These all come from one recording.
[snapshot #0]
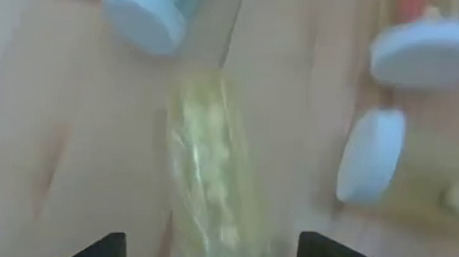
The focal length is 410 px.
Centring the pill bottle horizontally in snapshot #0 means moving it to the left.
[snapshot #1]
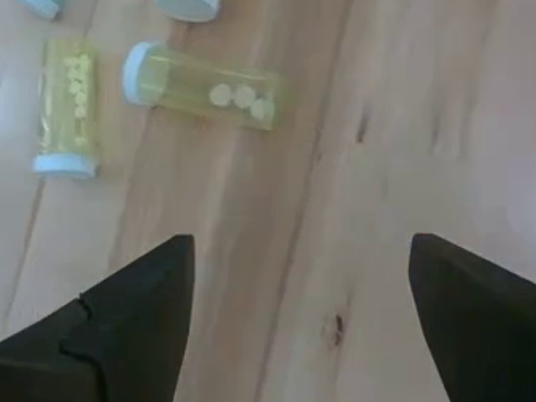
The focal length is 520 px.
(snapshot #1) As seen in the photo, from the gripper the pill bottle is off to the left.
